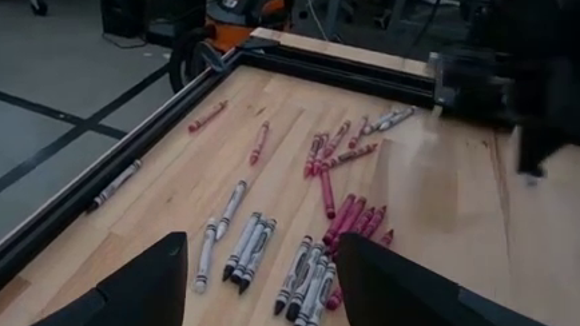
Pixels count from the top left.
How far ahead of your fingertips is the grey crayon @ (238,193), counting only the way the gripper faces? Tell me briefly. 317 mm more.
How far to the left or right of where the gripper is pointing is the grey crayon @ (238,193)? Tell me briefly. Just about 4 mm left.
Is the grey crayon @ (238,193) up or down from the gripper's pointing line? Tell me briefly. Shift down.
